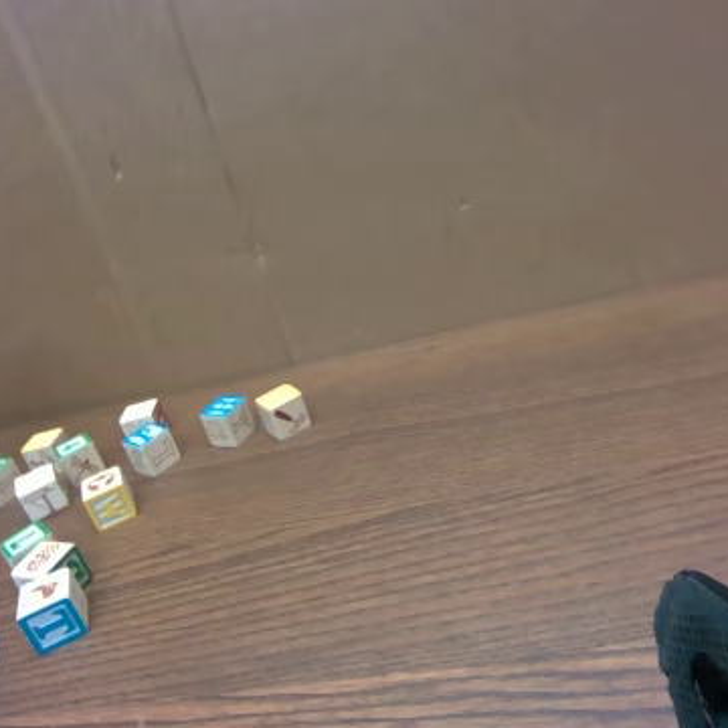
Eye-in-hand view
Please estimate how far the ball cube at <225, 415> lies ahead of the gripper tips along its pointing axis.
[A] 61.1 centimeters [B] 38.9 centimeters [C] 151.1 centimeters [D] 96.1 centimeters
B
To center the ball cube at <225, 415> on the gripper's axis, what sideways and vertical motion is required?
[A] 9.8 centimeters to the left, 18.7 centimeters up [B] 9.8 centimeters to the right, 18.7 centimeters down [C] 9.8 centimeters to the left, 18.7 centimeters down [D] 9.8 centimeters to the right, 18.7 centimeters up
C
